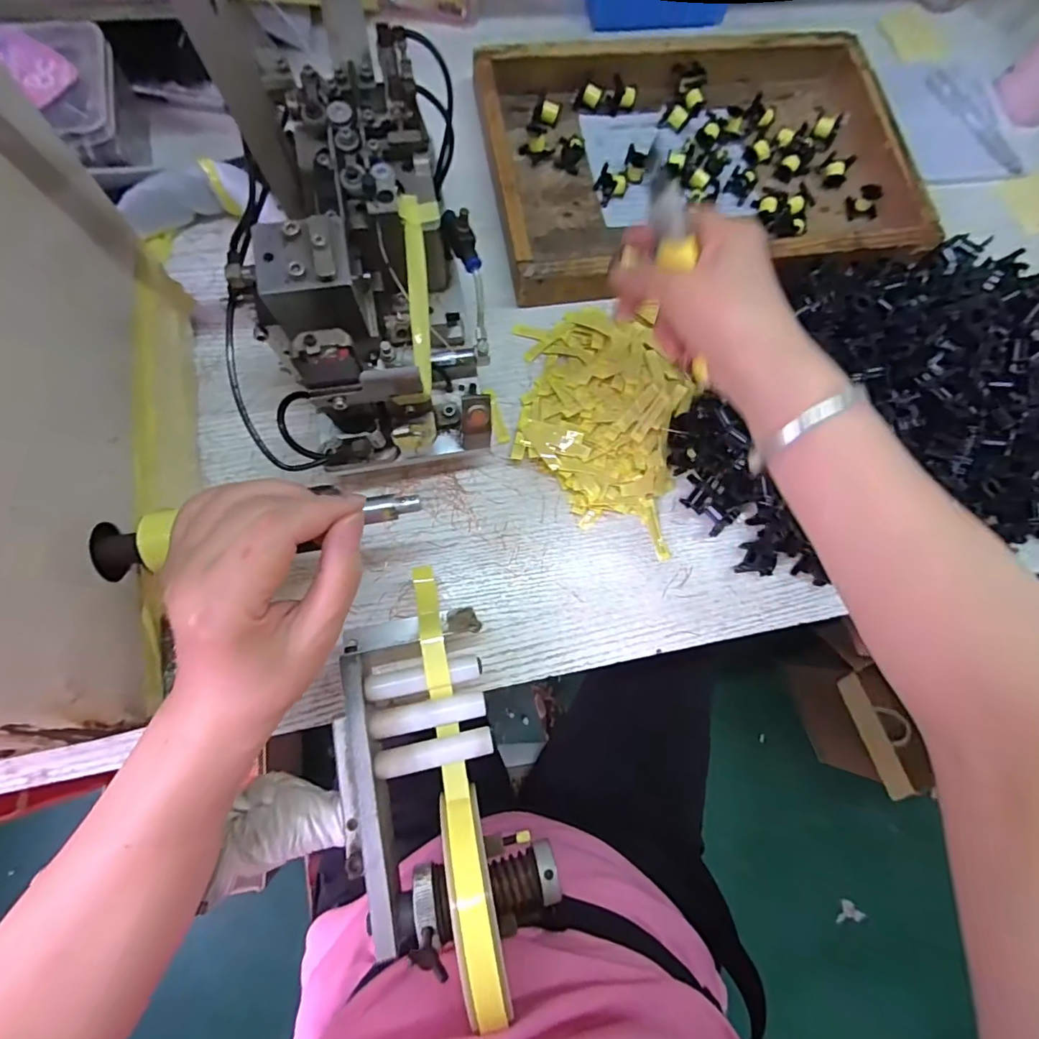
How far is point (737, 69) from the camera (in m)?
0.42
